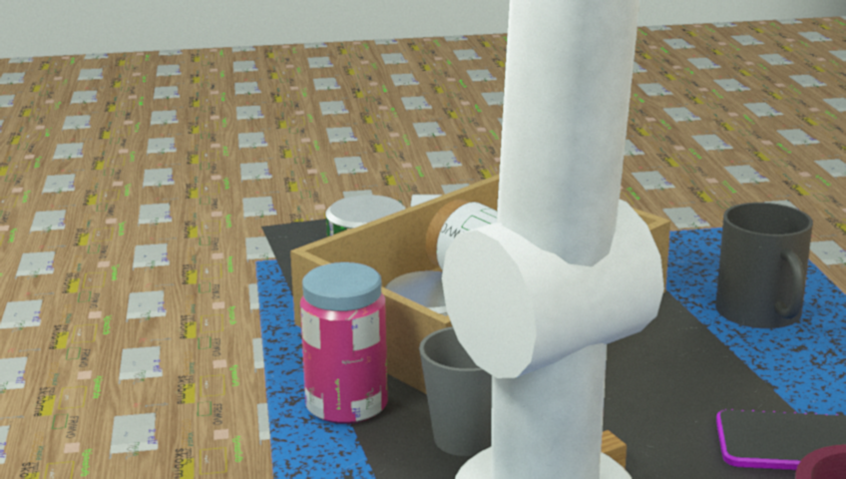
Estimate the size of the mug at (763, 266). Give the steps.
Actual span ≈ 12.2 cm
Endpoints: (758, 328), (769, 203)
Span in pixels = √((769 - 758)² + (328 - 203)²) = 125 px
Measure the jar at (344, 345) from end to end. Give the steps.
Actual span ≈ 12.8 cm
Endpoints: (340, 262), (348, 423)
Span in pixels = √((348 - 340)² + (423 - 262)²) = 161 px
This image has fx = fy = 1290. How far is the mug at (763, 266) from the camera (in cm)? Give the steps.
Depth = focal length × actual span / span in pixels = 1290 × 12.2 / 125 = 125.9 cm
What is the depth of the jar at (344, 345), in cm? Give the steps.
Depth = focal length × actual span / span in pixels = 1290 × 12.8 / 161 = 102.6 cm
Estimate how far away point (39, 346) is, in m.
3.134
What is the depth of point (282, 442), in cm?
101.7
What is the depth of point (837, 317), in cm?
120.3
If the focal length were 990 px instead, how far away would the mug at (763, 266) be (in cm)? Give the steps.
Depth = focal length × actual span / span in pixels = 990 × 12.2 / 125 = 96.6 cm
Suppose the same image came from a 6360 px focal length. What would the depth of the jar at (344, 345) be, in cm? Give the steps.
Depth = focal length × actual span / span in pixels = 6360 × 12.8 / 161 = 505.6 cm
